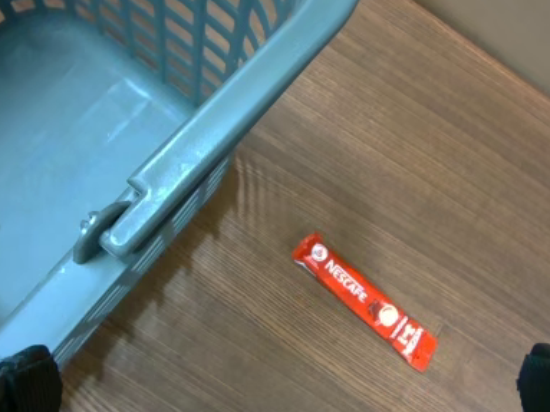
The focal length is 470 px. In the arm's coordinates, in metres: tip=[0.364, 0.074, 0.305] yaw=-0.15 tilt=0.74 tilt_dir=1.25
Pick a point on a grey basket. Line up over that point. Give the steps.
Grey basket: pixel (48, 68)
Where the gripper would land: (232, 345)
Gap right in the image ≈ -0.176 m
Gap up in the image ≈ 0.236 m
Image right, in the arm's axes = (cos(yaw), sin(yaw)) = (cos(-0.15), sin(-0.15)) = (0.989, -0.149)
Image up, in the arm's axes = (-sin(yaw), cos(yaw)) = (0.149, 0.989)
Move = gap right · image right + gap up · image up = -0.176 · (0.989, -0.149) + 0.236 · (0.149, 0.989) = (-0.139, 0.260) m
Target = tip + move = (0.364, 0.074) + (-0.139, 0.260) = (0.225, 0.334) m
Distance to move = √((-0.139)² + 0.260²) = 0.295 m
Lined up already (within 0.02 m)? 0.295 ≥ 0.02, so no
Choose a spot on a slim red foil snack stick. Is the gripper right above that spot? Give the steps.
Slim red foil snack stick: pixel (411, 340)
Where the gripper would land: (232, 345)
Gap right in the image ≈ 0.160 m
Gap up in the image ≈ 0.005 m
Image right, in the arm's axes = (cos(yaw), sin(yaw)) = (cos(-0.15), sin(-0.15)) = (0.989, -0.149)
Image up, in the arm's axes = (-sin(yaw), cos(yaw)) = (0.149, 0.989)
Move = gap right · image right + gap up · image up = 0.160 · (0.989, -0.149) + 0.005 · (0.149, 0.989) = (0.159, -0.019) m
Target = tip + move = (0.364, 0.074) + (0.159, -0.019) = (0.523, 0.055) m
Distance to move = √(0.159² + (-0.019)²) = 0.160 m
Lined up (within 0.02 m)? 0.160 ≥ 0.02, so no
